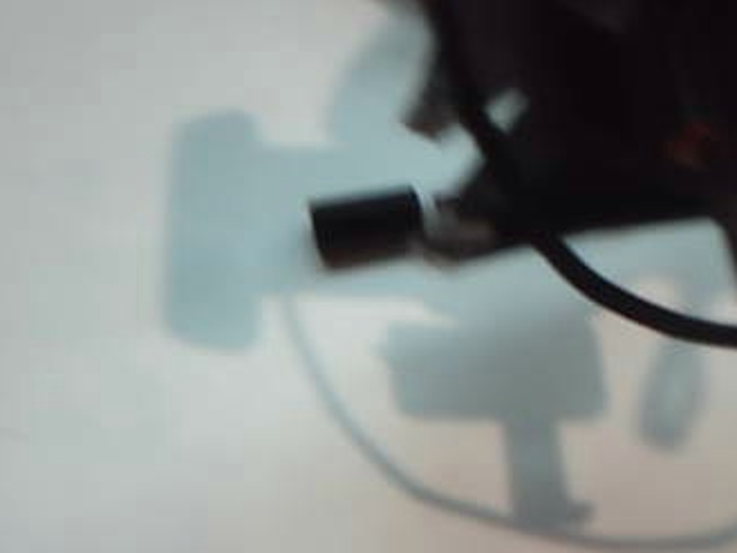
Query: What's the distance to pixel (x=97, y=520) from the camera position (cm)? Tell me briefly.
Result: The distance between the lens and pixel (x=97, y=520) is 26.6 cm.
Query: What's the depth of pixel (x=596, y=498) in this frame (cm)? Tell me briefly.
Result: The z-distance from the camera to pixel (x=596, y=498) is 26.7 cm.
Query: Let me know the depth of pixel (x=14, y=354). (Unit: cm) Tell me briefly.
Result: Pixel (x=14, y=354) lies at roughly 29.2 cm from the camera.
Query: distance camera the lone marker at (x=372, y=229)
(Unit: cm) Answer in a sentence.
Result: Measured from the camera, the lone marker at (x=372, y=229) is 29.9 cm away.
Query: What distance is pixel (x=34, y=110) from the camera at (cm)? Answer in a sentence.
Result: From the viewpoint of this photo, pixel (x=34, y=110) is 33.9 cm away.
Query: Tell me the distance between the camera and pixel (x=529, y=278). (Unit: cm) Answer in a sentence.
Result: From the viewpoint of this photo, pixel (x=529, y=278) is 30.5 cm away.
